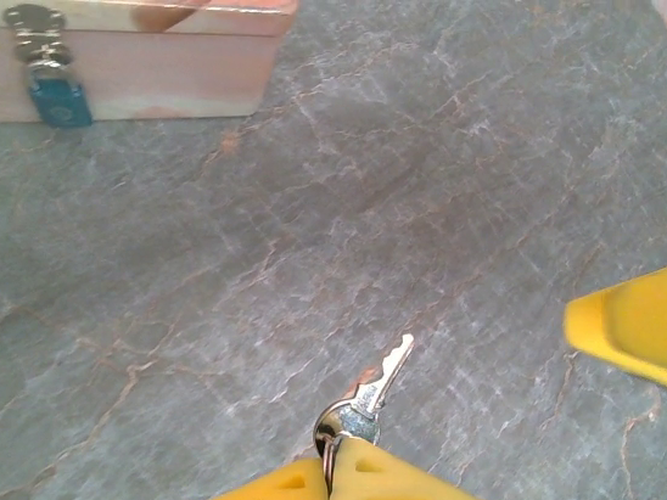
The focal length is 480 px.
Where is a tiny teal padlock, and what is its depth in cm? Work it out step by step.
Position in the image: (57, 96)
Opposite edges: (33, 102), (82, 87)
Size in pixels = √((82 - 33)² + (102 - 87)²) = 51 px
Actual size ≈ 2.5 cm
Depth = focal length · actual size / size in pixels = 480 · 2.5 / 51 = 23.5 cm
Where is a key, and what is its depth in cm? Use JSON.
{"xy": [352, 416], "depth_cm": 10.1}
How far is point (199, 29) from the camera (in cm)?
23.1
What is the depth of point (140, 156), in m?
0.28
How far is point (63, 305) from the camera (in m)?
0.24
